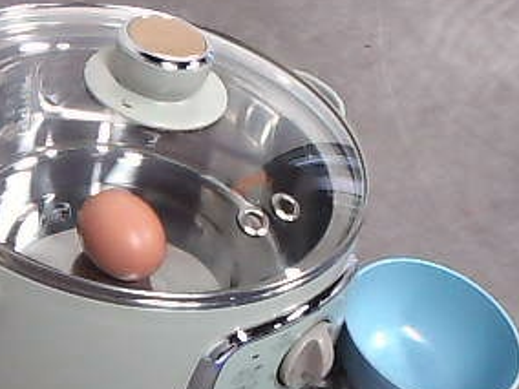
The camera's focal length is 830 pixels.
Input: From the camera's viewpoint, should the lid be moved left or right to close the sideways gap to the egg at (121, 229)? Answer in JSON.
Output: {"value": "right"}
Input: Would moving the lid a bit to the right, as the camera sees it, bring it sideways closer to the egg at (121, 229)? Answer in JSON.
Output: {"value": "yes"}
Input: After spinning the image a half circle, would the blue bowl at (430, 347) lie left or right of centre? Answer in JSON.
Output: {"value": "left"}
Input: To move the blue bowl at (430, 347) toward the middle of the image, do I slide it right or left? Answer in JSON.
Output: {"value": "left"}
